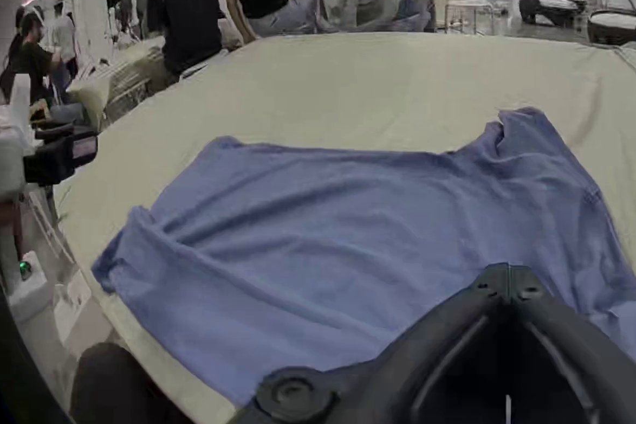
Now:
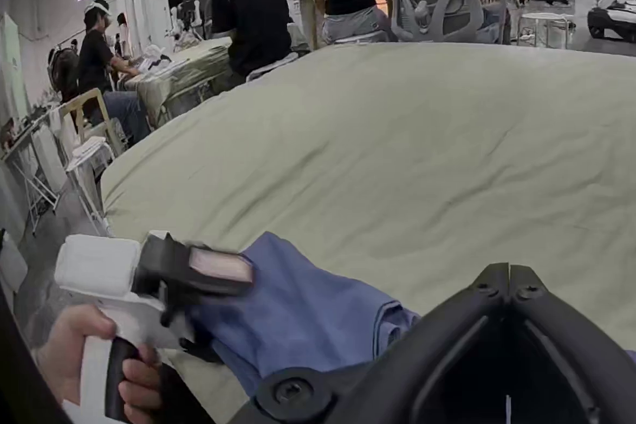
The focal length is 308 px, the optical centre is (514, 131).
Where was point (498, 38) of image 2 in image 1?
[424, 26]
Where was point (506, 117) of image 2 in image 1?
[402, 101]
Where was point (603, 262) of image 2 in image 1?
[461, 224]
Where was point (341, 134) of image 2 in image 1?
[256, 125]
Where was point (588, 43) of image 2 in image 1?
[520, 28]
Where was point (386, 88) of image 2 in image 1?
[301, 80]
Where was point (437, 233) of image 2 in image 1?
[323, 204]
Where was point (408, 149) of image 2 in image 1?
[311, 134]
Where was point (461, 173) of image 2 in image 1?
[351, 152]
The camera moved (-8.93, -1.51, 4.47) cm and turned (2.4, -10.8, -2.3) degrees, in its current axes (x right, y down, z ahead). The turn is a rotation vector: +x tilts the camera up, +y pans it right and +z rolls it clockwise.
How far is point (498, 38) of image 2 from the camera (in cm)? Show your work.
Same point in image 1: (424, 26)
Lens distortion: too large to triangulate
Depth ≈ 155.0 cm
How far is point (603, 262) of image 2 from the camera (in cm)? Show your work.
Same point in image 1: (461, 224)
Lens distortion: too large to triangulate
Depth ≈ 28.0 cm
